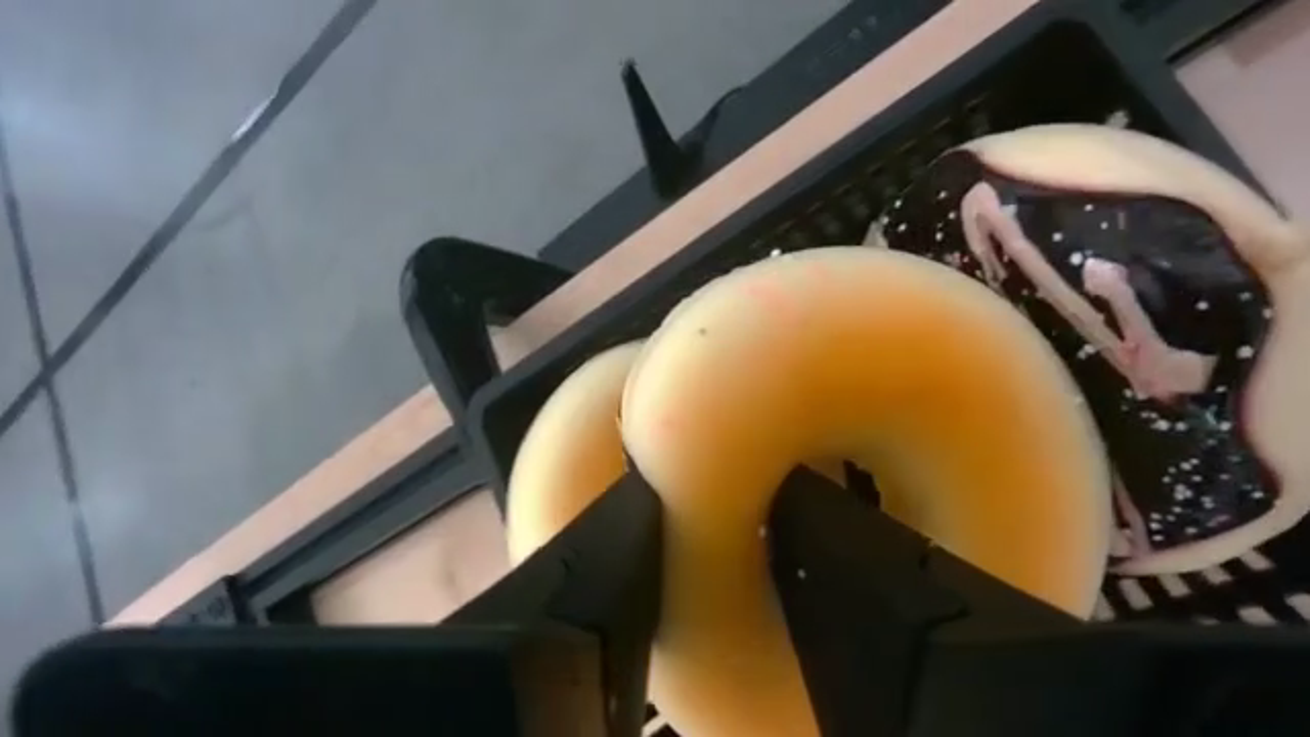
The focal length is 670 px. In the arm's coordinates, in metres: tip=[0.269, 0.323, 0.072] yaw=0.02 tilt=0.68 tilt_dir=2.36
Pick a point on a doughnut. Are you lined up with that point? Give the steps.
Doughnut: pixel (1134, 248)
Where the gripper would land if it went straight down: (720, 491)
Offset right in the image ~ 0.061 m
Offset up in the image ~ 0.035 m
Image right, in the arm's axes = (cos(yaw), sin(yaw)) = (cos(0.02), sin(0.02)) = (1.000, 0.020)
Image up, in the arm's axes = (-sin(yaw), cos(yaw)) = (-0.020, 1.000)
Move = offset right * image right + offset up * image up = 0.061 * (1.000, 0.020) + 0.035 * (-0.020, 1.000) = (0.060, 0.036) m
New position = tip + move = (0.269, 0.323) + (0.060, 0.036) = (0.329, 0.359) m
Distance to move = sqrt(0.060**2 + 0.036**2) = 0.070 m
Lined up (within 0.02 m)? 0.070 >= 0.02, so no
